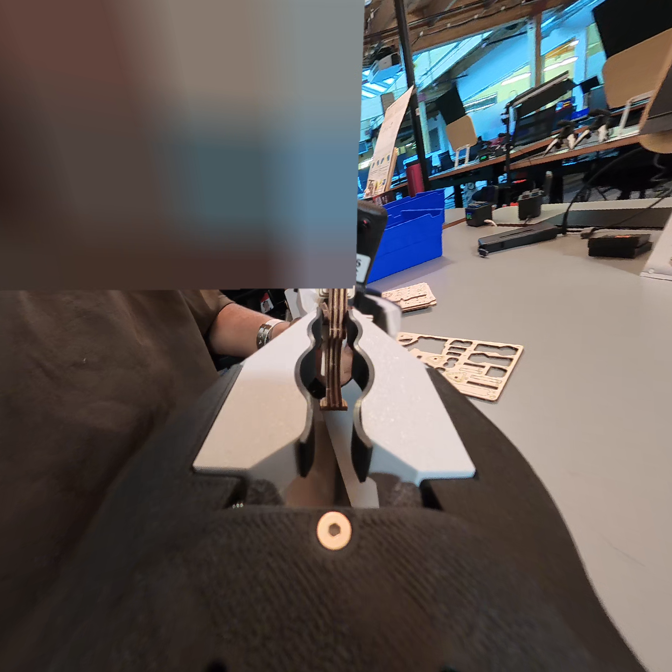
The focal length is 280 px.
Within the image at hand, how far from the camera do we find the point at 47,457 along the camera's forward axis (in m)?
0.155

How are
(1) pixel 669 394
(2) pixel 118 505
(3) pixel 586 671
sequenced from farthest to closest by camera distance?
(1) pixel 669 394 → (2) pixel 118 505 → (3) pixel 586 671

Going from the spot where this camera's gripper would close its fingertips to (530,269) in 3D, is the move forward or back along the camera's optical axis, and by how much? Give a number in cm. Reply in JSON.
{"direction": "forward", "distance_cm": 30.7}

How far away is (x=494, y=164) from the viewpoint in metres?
2.221

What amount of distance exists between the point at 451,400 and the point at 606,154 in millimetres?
2482

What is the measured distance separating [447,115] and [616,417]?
10.137 feet

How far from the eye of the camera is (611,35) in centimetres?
130.4

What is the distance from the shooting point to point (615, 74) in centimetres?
138.3

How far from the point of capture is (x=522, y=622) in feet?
0.132

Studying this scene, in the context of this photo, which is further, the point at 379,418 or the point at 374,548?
the point at 379,418

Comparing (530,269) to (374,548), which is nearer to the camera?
(374,548)

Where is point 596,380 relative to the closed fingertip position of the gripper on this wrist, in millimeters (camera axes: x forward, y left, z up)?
(85, -220, -52)

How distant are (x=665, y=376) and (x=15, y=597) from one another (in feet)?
1.388

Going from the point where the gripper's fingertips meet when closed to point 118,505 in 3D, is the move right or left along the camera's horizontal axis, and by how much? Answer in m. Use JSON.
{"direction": "left", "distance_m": 0.044}

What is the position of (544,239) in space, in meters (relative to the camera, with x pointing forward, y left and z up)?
(0.545, -0.404, 0.186)

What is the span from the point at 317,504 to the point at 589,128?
93.44 inches

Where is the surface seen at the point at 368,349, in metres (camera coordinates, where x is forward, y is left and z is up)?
(0.103, -0.012, -0.005)

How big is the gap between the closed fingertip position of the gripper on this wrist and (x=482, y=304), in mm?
335

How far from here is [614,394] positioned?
0.221 metres

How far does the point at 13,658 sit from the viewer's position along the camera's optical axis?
0.404 feet

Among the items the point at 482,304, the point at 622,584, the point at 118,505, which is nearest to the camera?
the point at 118,505

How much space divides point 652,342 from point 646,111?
0.331 metres

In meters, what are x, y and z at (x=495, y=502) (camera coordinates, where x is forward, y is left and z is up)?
(0.058, -0.033, -0.034)

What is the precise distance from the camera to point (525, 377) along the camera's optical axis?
0.869 feet

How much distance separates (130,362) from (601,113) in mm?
2422

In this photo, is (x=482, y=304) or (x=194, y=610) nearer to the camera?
(x=194, y=610)

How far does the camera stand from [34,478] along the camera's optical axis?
146 mm
